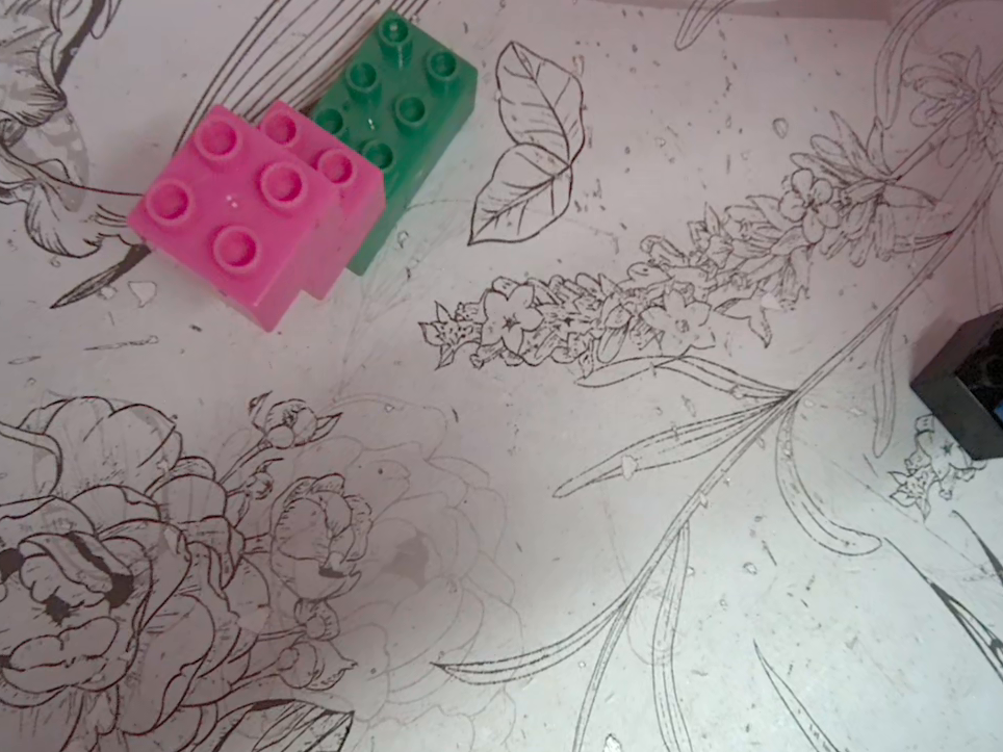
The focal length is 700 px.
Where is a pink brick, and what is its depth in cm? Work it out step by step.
Location: (238, 211)
Endpoints: (200, 274), (290, 152)
Size in pixels = √((290 - 200)² + (274 - 152)²) = 152 px
True size ≈ 3.0 cm
Distance from the camera = focal length · true size / size in pixels = 700 · 3.0 / 152 = 13.8 cm
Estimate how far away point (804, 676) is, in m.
0.21
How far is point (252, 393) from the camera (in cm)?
20.0
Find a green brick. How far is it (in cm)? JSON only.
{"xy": [397, 103], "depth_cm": 19.4}
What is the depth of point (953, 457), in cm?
22.7
